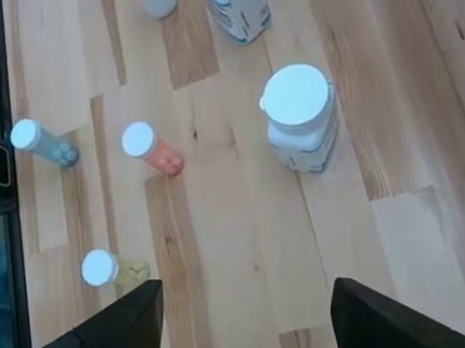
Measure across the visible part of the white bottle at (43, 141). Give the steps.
Real size ≈ 6.4 cm
Edge pixels: (11, 130), (77, 153)
Size in the image = sqrt((77 - 11)^2 + (153 - 130)^2) = 70 px
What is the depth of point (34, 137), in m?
0.339
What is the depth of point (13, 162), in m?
0.423
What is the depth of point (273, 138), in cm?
26.7
